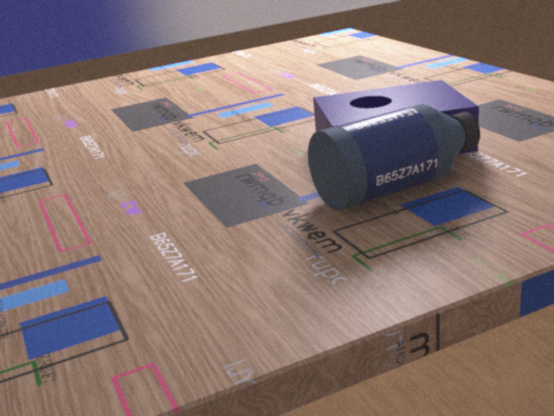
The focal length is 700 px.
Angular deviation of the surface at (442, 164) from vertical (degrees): 15 degrees
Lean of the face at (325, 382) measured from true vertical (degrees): 0 degrees
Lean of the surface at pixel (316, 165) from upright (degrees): 0 degrees
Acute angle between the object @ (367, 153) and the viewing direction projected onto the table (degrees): 66 degrees
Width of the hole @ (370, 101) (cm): 3.8 centimeters
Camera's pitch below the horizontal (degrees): 25 degrees
